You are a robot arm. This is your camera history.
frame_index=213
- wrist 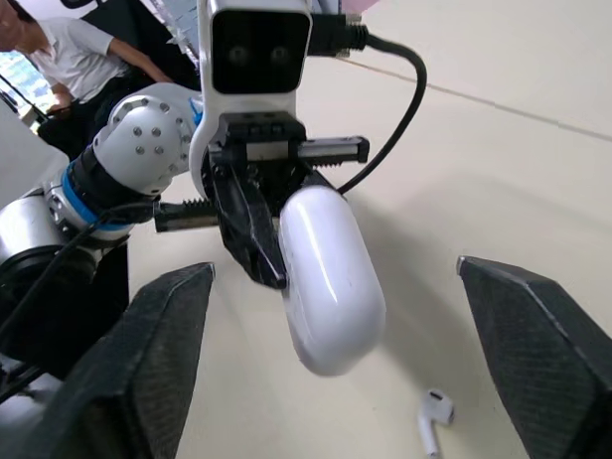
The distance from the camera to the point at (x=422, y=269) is 0.262 m.
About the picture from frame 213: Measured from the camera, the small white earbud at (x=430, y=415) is 0.196 m away.
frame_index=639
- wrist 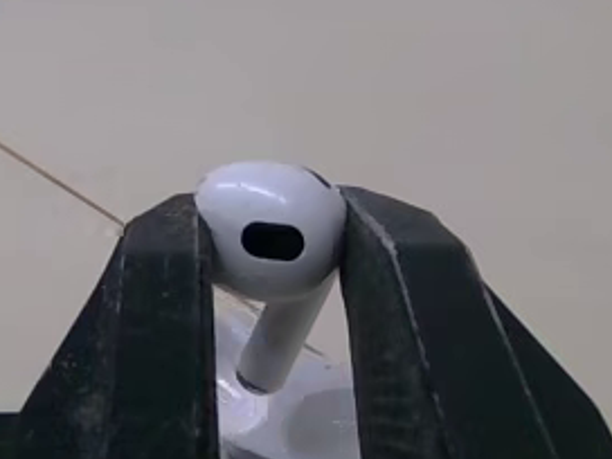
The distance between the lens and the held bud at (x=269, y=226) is 0.095 m.
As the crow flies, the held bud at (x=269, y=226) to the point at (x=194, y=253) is 0.016 m.
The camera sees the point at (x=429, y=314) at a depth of 0.075 m.
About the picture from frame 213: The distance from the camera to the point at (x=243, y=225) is 0.138 m.
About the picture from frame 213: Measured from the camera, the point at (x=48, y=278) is 0.264 m away.
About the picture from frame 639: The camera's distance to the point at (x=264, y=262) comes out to 0.096 m.
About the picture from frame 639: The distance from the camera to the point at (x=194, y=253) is 0.080 m.
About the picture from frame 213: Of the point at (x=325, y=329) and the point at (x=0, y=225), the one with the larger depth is the point at (x=0, y=225).
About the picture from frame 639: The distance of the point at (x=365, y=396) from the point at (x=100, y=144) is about 0.442 m.
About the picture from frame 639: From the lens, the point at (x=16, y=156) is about 0.507 m away.
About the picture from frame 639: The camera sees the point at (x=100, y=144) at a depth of 0.503 m.
